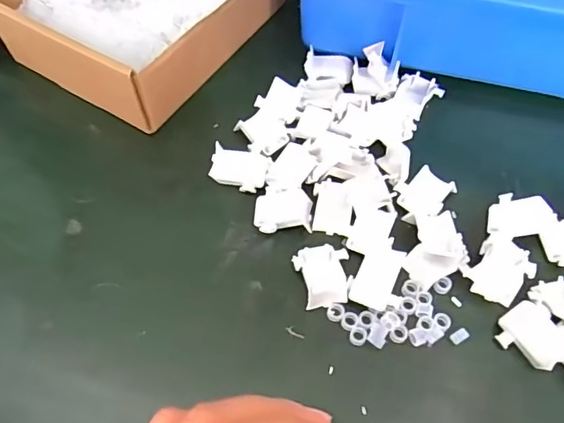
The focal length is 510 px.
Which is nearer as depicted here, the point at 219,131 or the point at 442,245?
the point at 442,245

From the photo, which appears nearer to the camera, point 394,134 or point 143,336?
point 143,336

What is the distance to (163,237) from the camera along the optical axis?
0.299 m

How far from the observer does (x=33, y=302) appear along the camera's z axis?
0.898 feet

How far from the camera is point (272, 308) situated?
27.5cm

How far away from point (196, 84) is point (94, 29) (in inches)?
2.94

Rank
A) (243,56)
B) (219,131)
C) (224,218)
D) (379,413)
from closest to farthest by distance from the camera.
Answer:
(379,413) < (224,218) < (219,131) < (243,56)

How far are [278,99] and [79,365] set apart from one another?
198 millimetres

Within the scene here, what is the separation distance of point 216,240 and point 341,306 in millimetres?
81

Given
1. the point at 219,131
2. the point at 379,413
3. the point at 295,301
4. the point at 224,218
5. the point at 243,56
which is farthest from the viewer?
the point at 243,56

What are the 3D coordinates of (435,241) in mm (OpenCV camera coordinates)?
(84, 17, 281)

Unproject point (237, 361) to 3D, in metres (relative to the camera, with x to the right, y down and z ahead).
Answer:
(-0.023, 0.076, 0.260)

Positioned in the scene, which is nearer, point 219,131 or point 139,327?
point 139,327

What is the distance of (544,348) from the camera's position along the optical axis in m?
0.252

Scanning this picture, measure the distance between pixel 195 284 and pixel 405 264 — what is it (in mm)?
116

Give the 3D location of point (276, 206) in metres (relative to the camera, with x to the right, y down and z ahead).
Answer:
(-0.003, -0.003, 0.299)

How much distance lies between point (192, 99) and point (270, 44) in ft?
0.251

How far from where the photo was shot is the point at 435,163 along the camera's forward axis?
1.050 ft

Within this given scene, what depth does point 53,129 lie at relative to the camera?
1.136 feet

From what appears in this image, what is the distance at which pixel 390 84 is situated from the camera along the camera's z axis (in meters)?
0.342

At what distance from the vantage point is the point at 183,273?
288 millimetres

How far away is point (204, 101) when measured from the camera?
13.88 inches

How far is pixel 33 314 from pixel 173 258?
7.8 centimetres
